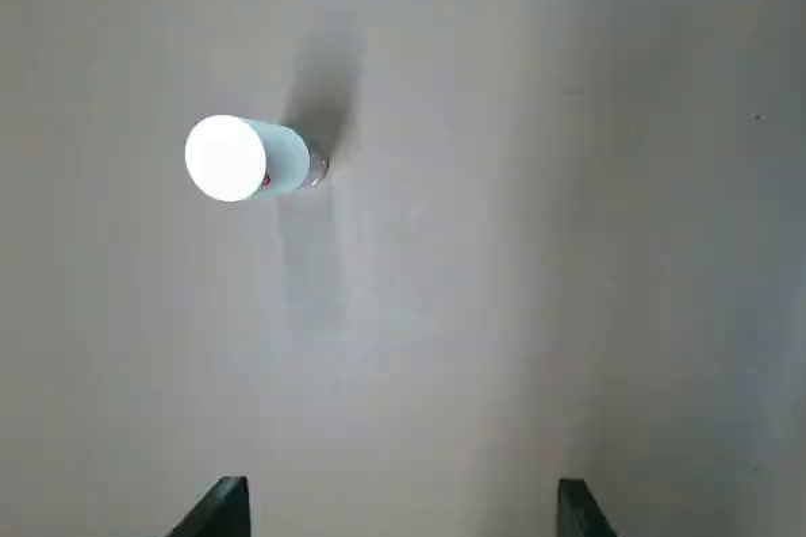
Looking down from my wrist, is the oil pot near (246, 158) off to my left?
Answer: yes
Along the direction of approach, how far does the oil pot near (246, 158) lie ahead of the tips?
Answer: 23.2 cm in the pointing direction.
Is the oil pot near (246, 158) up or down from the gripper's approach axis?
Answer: Move the gripper up.
